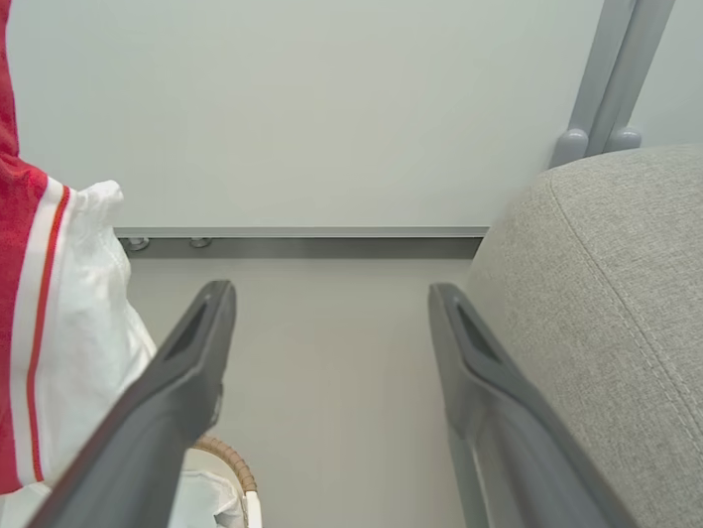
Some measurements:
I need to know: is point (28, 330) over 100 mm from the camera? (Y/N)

Y

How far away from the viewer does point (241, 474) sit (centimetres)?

about 38.1 cm

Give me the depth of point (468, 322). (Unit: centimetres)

about 9.6 cm

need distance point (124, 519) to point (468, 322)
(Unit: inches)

about 2.6 in

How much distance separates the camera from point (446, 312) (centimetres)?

about 9.8 cm

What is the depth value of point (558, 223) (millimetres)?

about 354 mm

